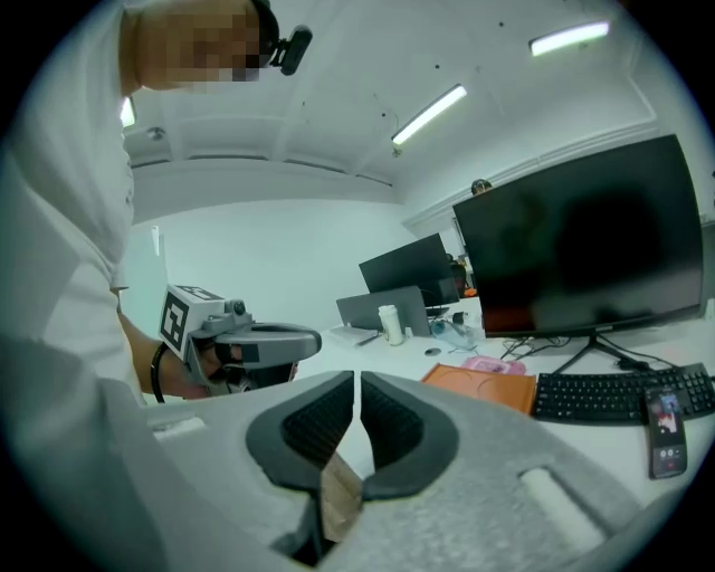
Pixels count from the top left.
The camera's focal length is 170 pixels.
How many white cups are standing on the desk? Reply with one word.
One

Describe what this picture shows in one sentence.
A wide-angle view past a gripper's dark jaws shows a person in white holding another gripper device beside a desk with computer equipment on it.

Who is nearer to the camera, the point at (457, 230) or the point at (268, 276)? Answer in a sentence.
That would be the point at (268, 276).

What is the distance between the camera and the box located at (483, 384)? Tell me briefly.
Depth: 0.29 metres.

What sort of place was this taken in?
It is a white-walled office or lab room.

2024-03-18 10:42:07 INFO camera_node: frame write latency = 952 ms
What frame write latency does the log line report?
952 ms

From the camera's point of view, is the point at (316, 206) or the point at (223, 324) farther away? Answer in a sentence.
The point at (316, 206) is the more distant one.

